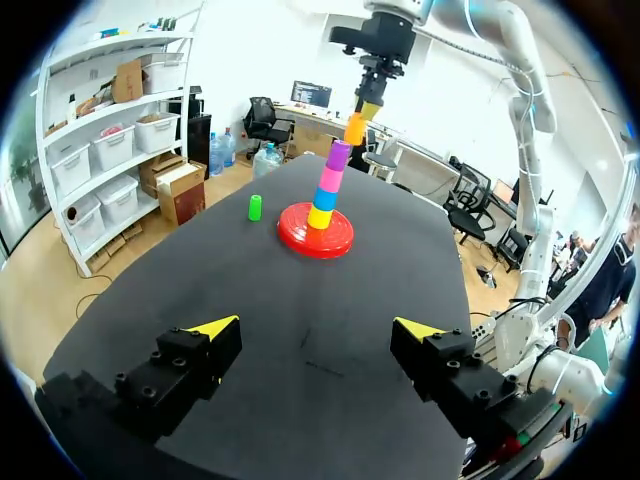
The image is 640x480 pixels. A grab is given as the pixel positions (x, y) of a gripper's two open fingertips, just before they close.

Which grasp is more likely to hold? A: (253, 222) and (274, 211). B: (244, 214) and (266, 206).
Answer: B

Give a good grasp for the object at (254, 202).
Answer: [[245, 209], [265, 210]]

